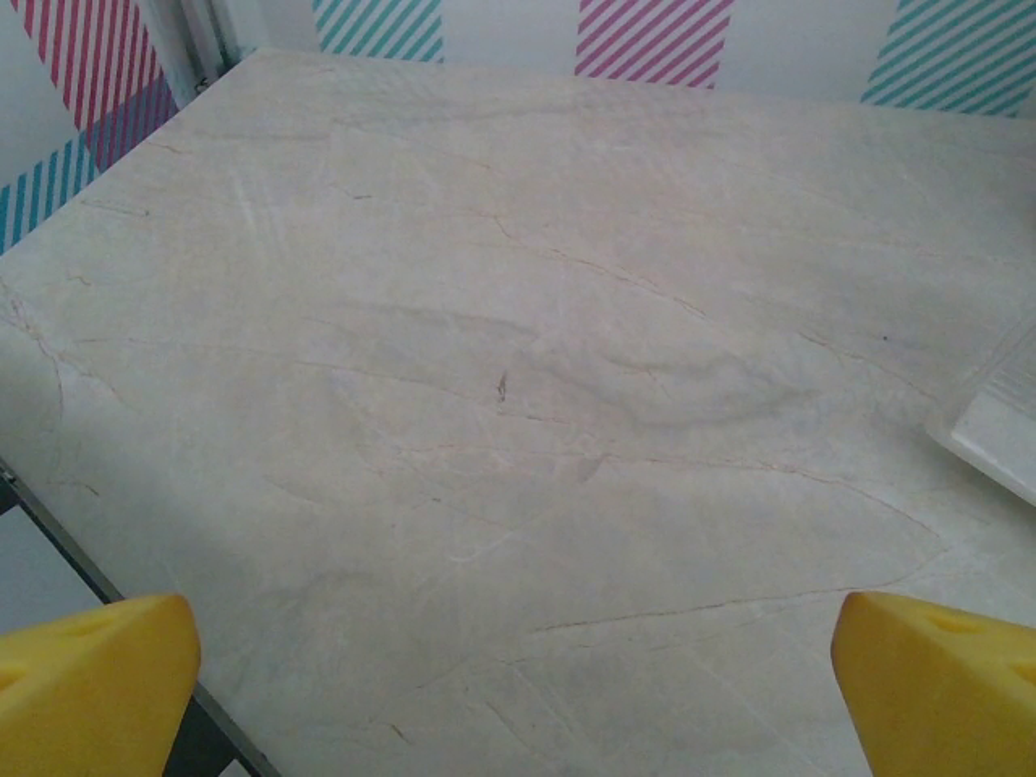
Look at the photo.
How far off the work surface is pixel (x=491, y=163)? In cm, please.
0.0 centimeters

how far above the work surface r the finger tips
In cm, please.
6.8 centimeters

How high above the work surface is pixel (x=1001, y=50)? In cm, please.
2.9 centimeters

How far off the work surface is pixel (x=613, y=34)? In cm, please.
1.7 centimeters

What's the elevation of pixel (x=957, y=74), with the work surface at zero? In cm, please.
1.6 centimeters

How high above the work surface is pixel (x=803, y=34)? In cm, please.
2.7 centimeters

